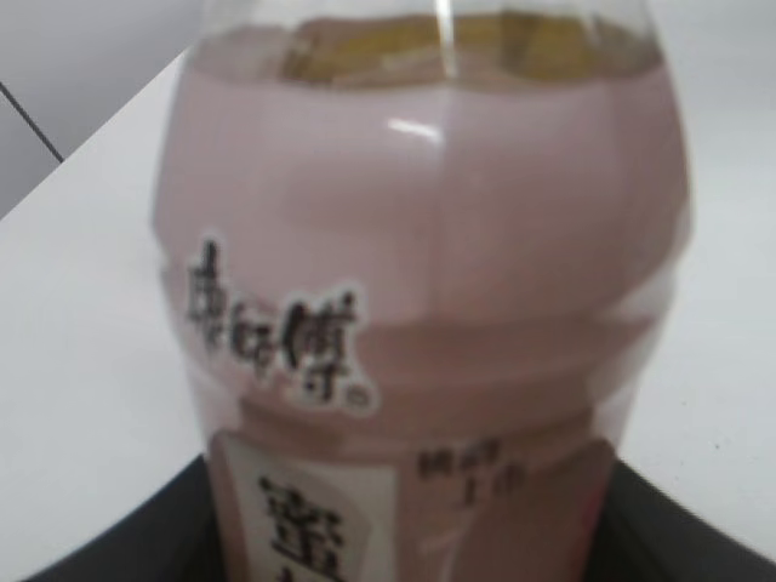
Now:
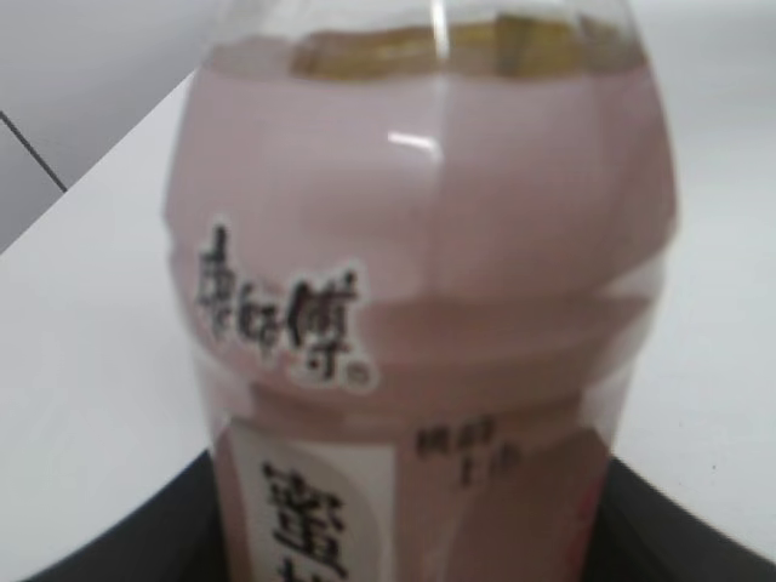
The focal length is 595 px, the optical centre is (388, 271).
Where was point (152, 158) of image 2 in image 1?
[151, 132]
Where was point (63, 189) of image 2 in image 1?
[59, 160]
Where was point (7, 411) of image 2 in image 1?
[2, 385]
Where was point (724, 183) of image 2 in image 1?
[734, 174]
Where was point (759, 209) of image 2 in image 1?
[769, 201]
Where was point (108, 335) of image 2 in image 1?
[104, 311]
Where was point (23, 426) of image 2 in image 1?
[17, 400]
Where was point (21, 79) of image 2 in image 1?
[19, 48]
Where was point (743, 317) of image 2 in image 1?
[749, 310]
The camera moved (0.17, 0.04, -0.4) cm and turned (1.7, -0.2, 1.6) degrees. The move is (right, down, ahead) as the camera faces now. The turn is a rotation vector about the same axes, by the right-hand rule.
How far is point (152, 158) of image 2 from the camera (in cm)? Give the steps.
Same point in image 1: (151, 132)
Lens distortion: small
Without the rotation = (151, 132) rotated by (-1.7, 0.2, -1.6) degrees = (151, 157)
Shift in x = 151 - 152 = -1 px, too small to triangulate
Depth by eye ≈ 44.9 cm
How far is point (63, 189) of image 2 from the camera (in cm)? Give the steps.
Same point in image 1: (59, 160)
Lens distortion: small
Without the rotation = (59, 160) rotated by (-1.7, 0.2, -1.6) degrees = (61, 187)
Shift in x = 61 - 63 = -2 px, too small to triangulate
Depth by eye ≈ 54.6 cm
